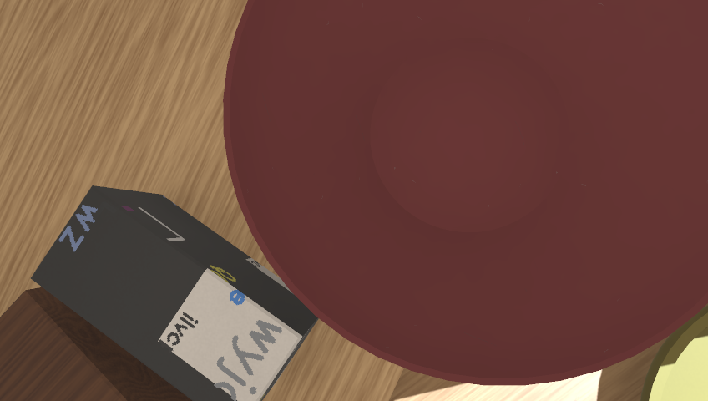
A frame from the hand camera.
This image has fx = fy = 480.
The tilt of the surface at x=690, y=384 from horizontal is 0 deg.
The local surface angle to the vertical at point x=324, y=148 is 45 deg.
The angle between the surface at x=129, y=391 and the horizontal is 90 deg.
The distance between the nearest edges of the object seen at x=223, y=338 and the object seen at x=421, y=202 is 1.1 cm.
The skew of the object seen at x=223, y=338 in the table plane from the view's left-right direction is 34 deg.
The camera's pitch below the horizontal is 84 deg.
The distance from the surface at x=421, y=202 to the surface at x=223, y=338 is 8.1 cm.
